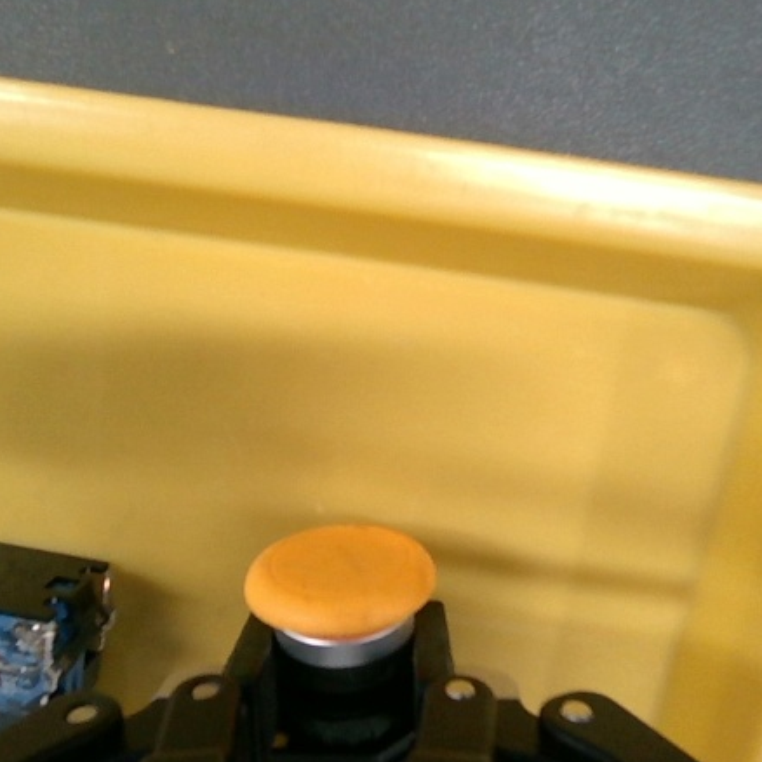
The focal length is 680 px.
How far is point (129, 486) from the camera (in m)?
0.168
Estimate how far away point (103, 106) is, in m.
0.123
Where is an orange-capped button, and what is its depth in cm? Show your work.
Location: (341, 592)
Opposite edges: (244, 584), (435, 584)
Apparent size = 435 - 244 = 191 px
Physical size ~ 3.9 cm
Distance from the camera = focal length * physical size / apparent size = 680 * 3.9 / 191 = 13.9 cm
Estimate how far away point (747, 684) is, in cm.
15.2
